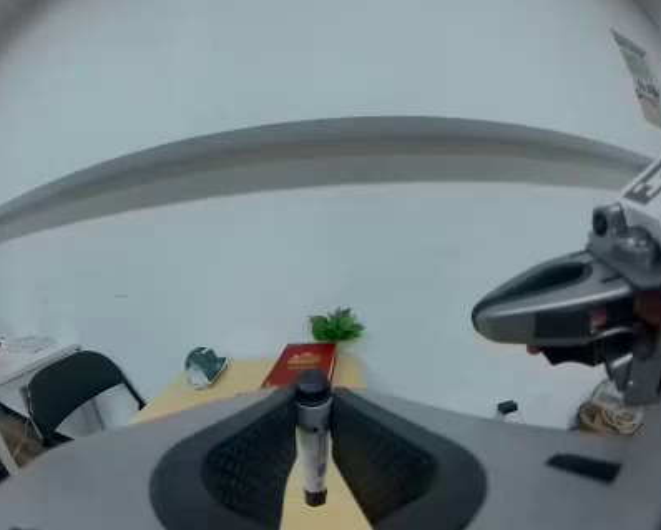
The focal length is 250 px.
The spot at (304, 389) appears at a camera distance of 10.1 cm.
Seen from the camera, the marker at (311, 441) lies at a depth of 11.1 cm.
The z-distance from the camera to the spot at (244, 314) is 85.6 cm.
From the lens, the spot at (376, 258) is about 84.7 cm away.
